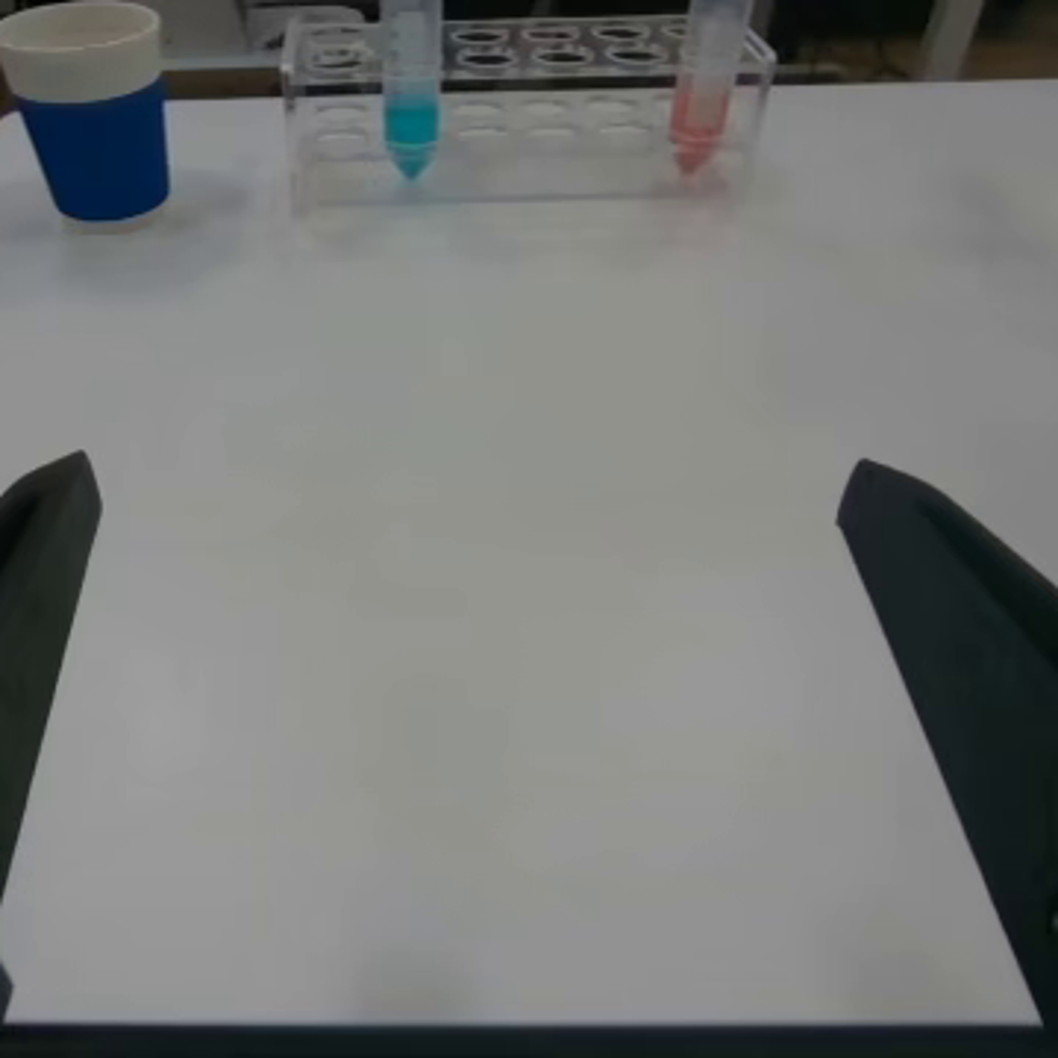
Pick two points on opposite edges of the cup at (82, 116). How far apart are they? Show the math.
Real size ~ 6.4 cm
Opposite edges: (23, 119), (161, 112)
Apparent size = sqrt((161 - 23)**2 + (119 - 112)**2) = 138 px
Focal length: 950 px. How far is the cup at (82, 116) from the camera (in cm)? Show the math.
Distance from the camera = focal length * real size / apparent size = 950 * 6.4 / 138 = 44.1 cm
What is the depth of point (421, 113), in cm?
47.2
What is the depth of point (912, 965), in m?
0.216
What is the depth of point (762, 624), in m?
0.290
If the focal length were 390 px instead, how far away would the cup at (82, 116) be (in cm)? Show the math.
Distance from the camera = focal length * real size / apparent size = 390 * 6.4 / 138 = 18.1 cm
